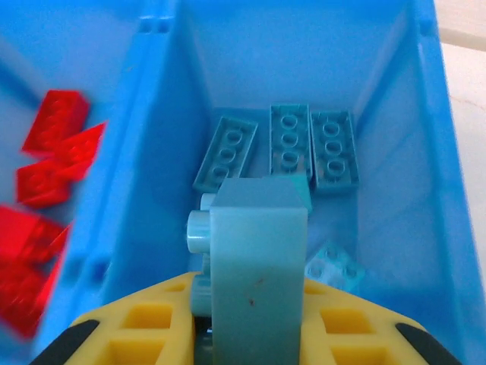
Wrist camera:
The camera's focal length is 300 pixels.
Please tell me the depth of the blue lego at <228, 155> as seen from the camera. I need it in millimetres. The blue lego at <228, 155> sits about 239 mm away.
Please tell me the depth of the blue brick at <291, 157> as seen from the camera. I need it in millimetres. The blue brick at <291, 157> sits about 231 mm away.
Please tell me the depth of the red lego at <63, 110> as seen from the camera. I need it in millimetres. The red lego at <63, 110> sits about 260 mm away.
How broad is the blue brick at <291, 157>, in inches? Just about 1.2 in.
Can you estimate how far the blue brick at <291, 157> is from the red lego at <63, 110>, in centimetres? I'd say 20.2 cm.
